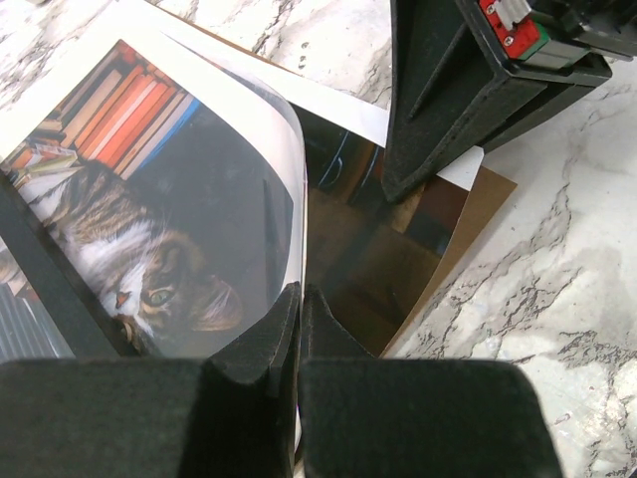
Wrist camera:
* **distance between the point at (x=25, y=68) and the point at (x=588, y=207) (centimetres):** 50
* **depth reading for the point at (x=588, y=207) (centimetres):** 18
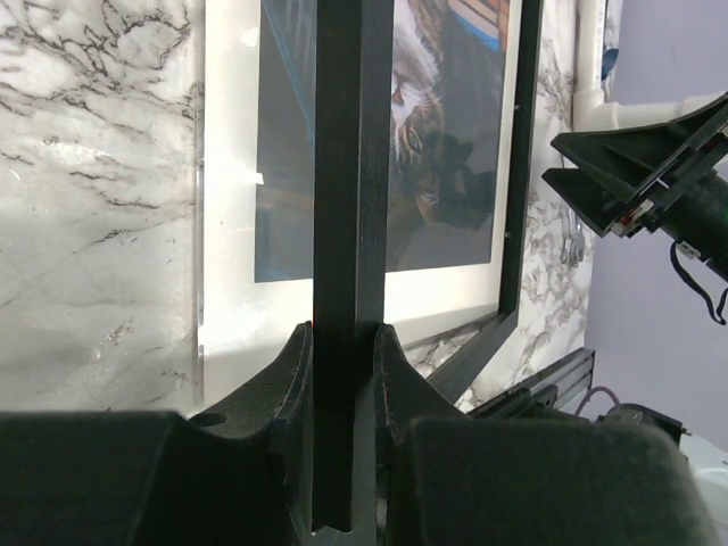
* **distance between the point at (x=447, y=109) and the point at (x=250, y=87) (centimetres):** 17
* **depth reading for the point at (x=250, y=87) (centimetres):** 19
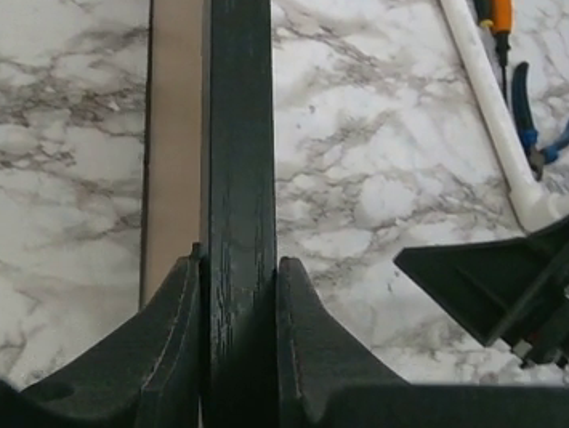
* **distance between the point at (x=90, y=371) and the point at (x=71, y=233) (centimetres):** 38
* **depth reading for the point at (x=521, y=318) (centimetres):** 36
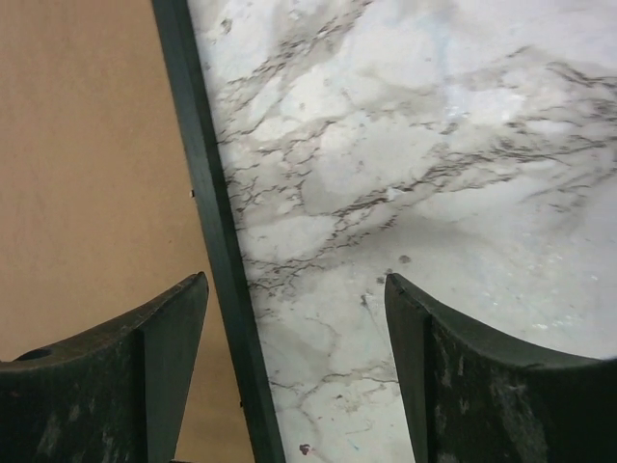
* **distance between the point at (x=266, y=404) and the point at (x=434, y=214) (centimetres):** 16
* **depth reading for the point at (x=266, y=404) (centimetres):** 25
